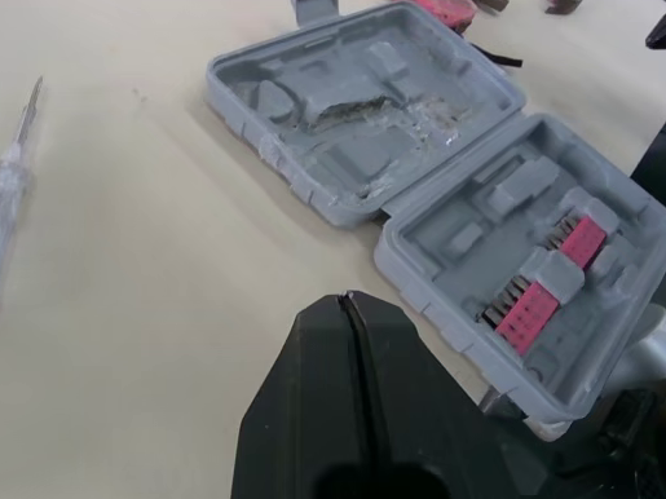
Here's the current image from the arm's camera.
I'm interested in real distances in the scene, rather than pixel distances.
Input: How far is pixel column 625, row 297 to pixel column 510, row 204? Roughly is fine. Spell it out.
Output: seventy-eight millimetres
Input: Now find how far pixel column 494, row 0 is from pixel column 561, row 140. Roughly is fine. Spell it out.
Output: one hundred ninety-four millimetres
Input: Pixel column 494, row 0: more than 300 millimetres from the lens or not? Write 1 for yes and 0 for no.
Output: 1
